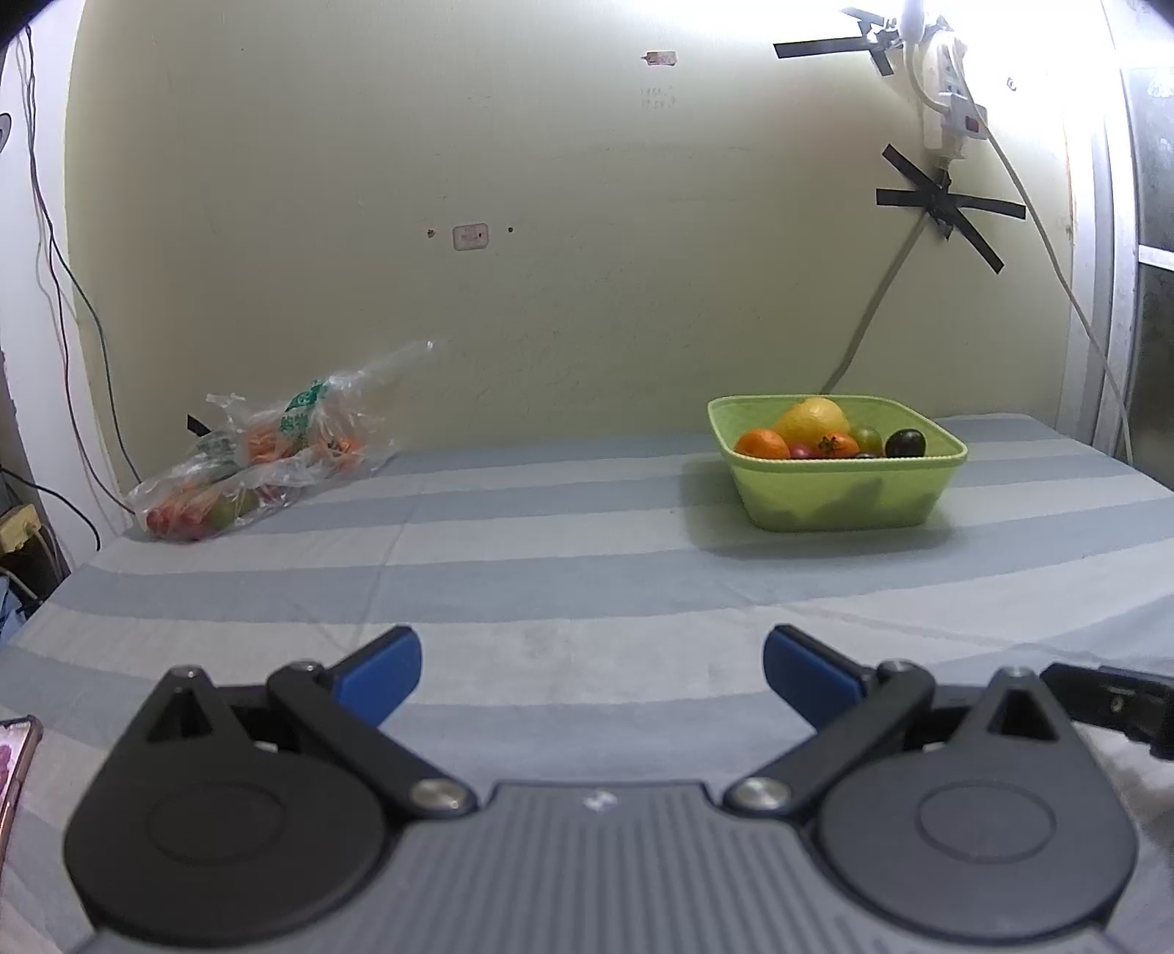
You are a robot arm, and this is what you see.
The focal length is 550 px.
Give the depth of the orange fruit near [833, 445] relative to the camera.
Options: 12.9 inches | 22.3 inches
12.9 inches
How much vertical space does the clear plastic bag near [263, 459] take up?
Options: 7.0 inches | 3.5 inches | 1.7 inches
3.5 inches
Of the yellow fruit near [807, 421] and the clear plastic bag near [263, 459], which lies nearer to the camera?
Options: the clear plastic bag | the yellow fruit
the yellow fruit
